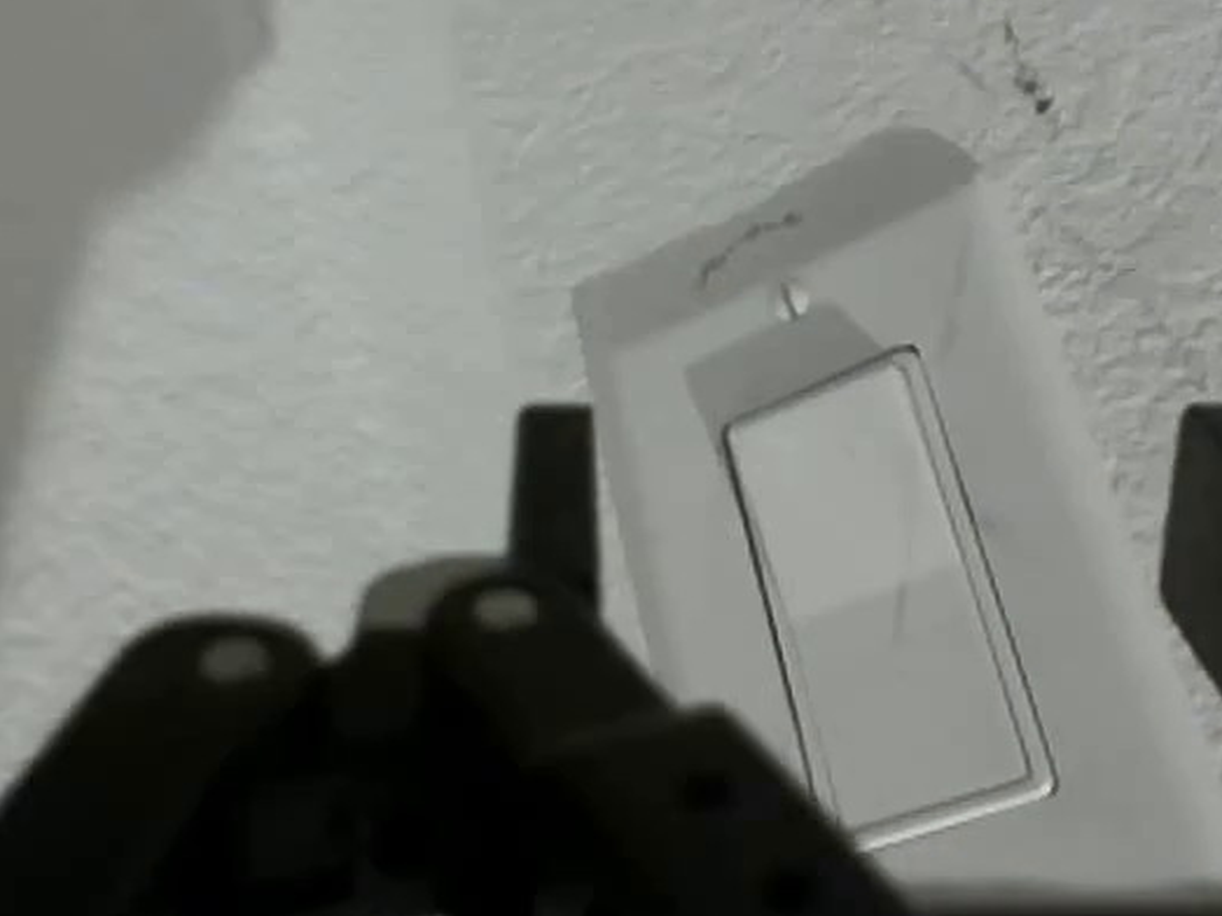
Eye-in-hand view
the light switch at pixel (884, 604) aperture needed - 3.2 centimetres.
length of the light switch at pixel (884, 604) - 6.5 centimetres.
